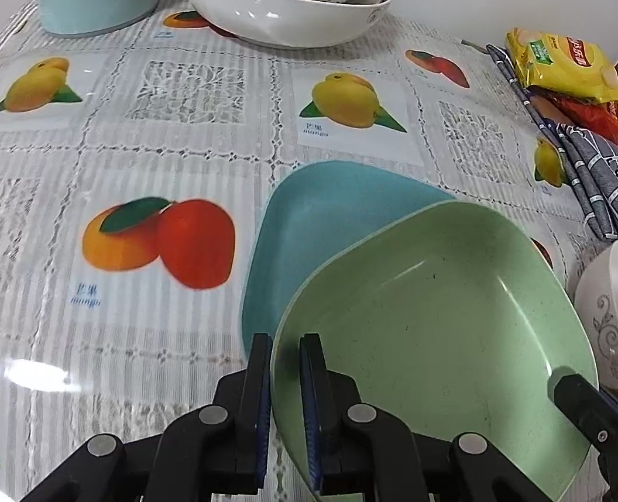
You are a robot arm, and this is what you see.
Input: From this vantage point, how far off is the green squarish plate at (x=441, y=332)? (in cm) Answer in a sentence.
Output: Measured from the camera, the green squarish plate at (x=441, y=332) is 15.0 centimeters away.
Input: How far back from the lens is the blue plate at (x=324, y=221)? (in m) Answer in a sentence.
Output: The camera is separated from the blue plate at (x=324, y=221) by 0.191 meters.
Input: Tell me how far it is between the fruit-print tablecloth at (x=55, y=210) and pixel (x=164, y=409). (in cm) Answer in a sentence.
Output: The Euclidean distance from the fruit-print tablecloth at (x=55, y=210) to pixel (x=164, y=409) measures 12.5 centimeters.
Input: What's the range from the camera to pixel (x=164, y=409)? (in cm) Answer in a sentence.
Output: From where the picture was taken, pixel (x=164, y=409) is about 14.3 centimeters away.
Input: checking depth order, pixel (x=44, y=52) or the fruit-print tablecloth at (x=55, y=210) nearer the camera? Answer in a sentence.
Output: Looking at pixel (x=44, y=52) and the fruit-print tablecloth at (x=55, y=210), what sits nearer the lens is the fruit-print tablecloth at (x=55, y=210).
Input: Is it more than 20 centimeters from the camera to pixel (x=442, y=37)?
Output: yes
